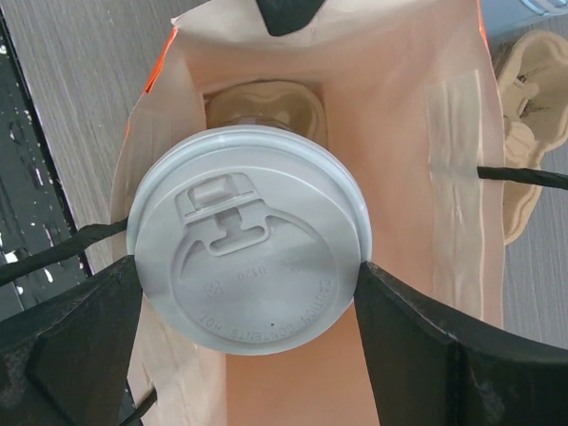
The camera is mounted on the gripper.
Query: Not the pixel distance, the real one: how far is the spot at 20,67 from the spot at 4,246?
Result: 15.6cm.
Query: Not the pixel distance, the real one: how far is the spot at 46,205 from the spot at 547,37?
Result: 49.7cm.
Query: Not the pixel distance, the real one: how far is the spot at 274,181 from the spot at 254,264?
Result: 3.0cm.
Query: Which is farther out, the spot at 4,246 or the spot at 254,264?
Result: The spot at 4,246.
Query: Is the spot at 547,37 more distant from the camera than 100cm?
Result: No.
